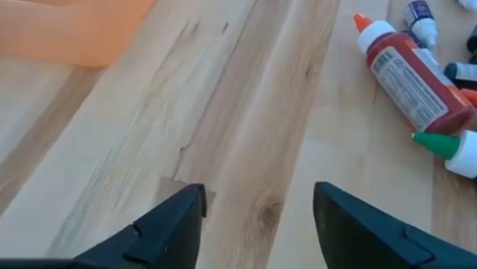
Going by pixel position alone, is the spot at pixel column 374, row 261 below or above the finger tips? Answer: In the image, the spot at pixel column 374, row 261 is below the finger tips.
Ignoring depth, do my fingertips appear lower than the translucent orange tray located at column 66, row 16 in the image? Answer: Yes.
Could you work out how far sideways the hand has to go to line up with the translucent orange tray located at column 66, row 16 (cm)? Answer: The sideways correction needed to align the end effector with the translucent orange tray located at column 66, row 16 is 12.7cm to the left.
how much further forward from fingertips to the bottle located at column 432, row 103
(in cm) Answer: Counting only the direction the gripper points, the bottle located at column 432, row 103 is ahead of the jaw tips by 10.8cm.
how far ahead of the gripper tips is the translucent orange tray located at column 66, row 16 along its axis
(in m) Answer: Only counting the approach direction, the translucent orange tray located at column 66, row 16 is forward of the fingertip plane by 0.153m.
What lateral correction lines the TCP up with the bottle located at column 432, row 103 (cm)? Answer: Relative to the jaws, the side-to-side position of the bottle located at column 432, row 103 is 11.8cm to the right.
